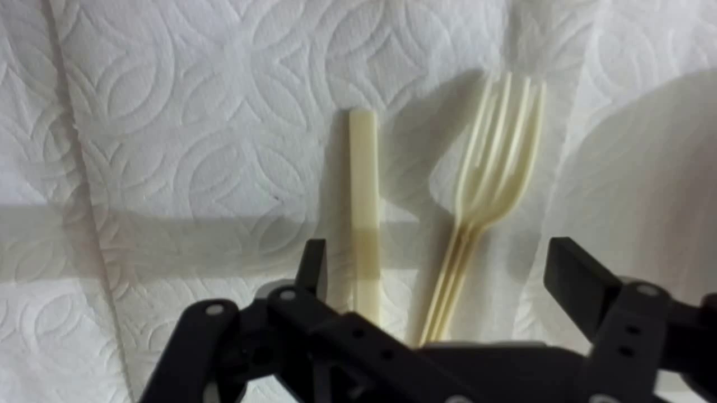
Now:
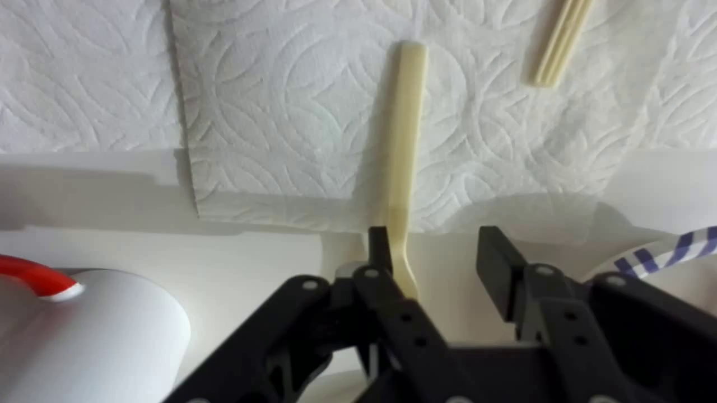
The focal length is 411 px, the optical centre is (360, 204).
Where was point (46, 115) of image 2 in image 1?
out of view
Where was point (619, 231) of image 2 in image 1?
out of view
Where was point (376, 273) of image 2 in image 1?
on the gripper
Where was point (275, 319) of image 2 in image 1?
on the gripper
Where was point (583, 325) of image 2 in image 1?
on the gripper
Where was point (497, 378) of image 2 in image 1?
on the gripper
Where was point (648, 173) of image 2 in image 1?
out of view
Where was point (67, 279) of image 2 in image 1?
out of view
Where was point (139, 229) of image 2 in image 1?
out of view
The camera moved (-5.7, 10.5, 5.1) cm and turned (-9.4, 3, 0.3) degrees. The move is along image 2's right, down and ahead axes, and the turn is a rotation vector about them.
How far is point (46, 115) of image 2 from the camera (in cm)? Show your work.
Same point in image 1: out of view, so can't triangulate
Depth ~ 16.4 cm
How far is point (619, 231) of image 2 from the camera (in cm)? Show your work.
Same point in image 1: out of view, so can't triangulate
Depth ~ 20.2 cm
